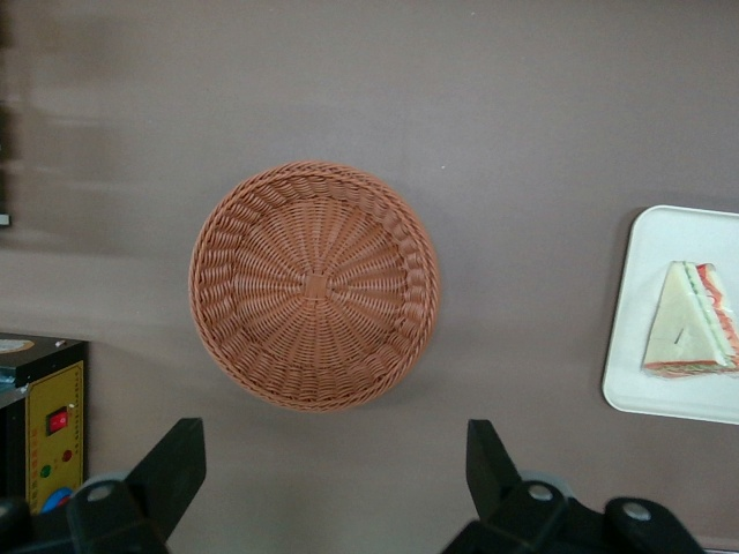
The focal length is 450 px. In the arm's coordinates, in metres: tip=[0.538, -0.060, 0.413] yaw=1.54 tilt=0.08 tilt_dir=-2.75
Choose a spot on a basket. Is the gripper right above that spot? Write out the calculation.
Basket: pixel (313, 285)
Going straight down, the gripper lands at: (372, 295)
Offset right in the image: about -0.072 m
Offset up in the image: about 0.013 m
Image right, in the arm's axes = (cos(yaw), sin(yaw)) = (cos(1.54), sin(1.54)) = (0.031, 1.000)
Image up, in the arm's axes = (-sin(yaw), cos(yaw)) = (-1.000, 0.031)
Move = offset right * image right + offset up * image up = -0.072 * (0.031, 1.000) + 0.013 * (-1.000, 0.031) = (-0.015, -0.072) m
Goal = tip + move = (0.538, -0.060) + (-0.015, -0.072) = (0.523, -0.132) m
Length of the move = sqrt((-0.015)^2 + (-0.072)^2) = 0.074 m
Lined up (within 0.02 m)? 0.074 >= 0.02, so no
